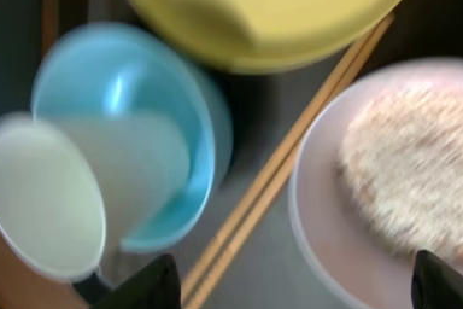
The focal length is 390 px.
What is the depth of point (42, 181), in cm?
19.8
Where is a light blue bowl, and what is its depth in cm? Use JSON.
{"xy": [111, 74], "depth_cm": 23.6}
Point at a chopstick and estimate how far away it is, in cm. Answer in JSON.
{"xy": [276, 169], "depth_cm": 23.3}
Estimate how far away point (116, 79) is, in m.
0.24
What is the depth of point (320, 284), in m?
0.24
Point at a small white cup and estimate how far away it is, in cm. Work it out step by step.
Location: (81, 197)
Opposite edges: (85, 118), (85, 277)
Apparent size = 277 − 118 = 159 px
Real size ≈ 7.3 cm
Depth = focal length × real size ÷ apparent size = 390 × 7.3 ÷ 159 = 17.9 cm
